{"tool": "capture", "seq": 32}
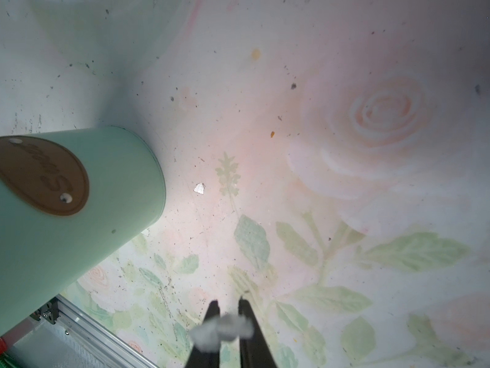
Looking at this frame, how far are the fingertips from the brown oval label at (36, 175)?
0.123 metres away.
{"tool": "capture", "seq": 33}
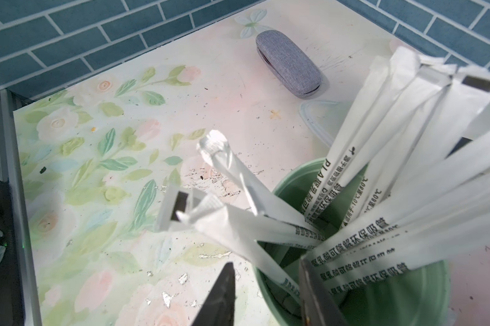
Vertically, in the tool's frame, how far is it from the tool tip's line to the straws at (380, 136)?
It's 0.041 metres up.
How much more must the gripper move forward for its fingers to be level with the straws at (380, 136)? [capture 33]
0.047 metres from the fingertips.
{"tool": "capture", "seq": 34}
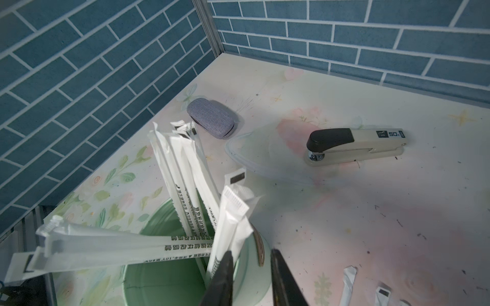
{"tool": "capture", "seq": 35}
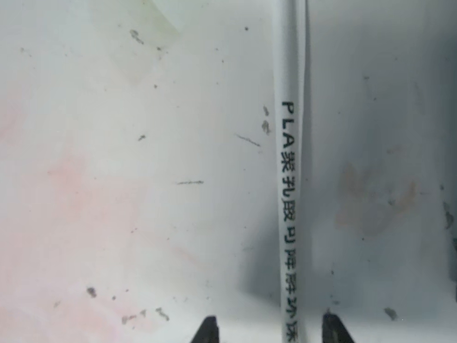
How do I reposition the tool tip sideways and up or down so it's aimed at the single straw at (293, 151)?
I'd say 0.010 metres to the right and 0.037 metres up.
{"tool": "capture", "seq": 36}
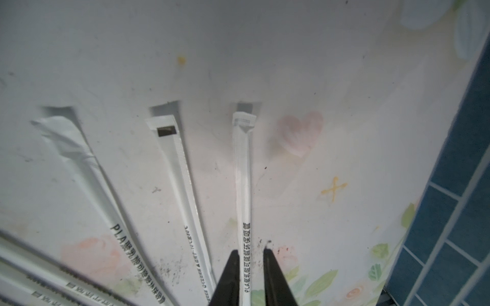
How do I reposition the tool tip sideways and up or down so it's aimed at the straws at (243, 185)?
0.004 metres to the left and 0.011 metres up to line up with the straws at (243, 185).
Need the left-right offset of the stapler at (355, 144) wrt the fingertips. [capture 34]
Roughly 0.168 metres to the right for the stapler at (355, 144).
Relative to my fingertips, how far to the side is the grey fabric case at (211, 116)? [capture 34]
Roughly 0.089 metres to the left for the grey fabric case at (211, 116).
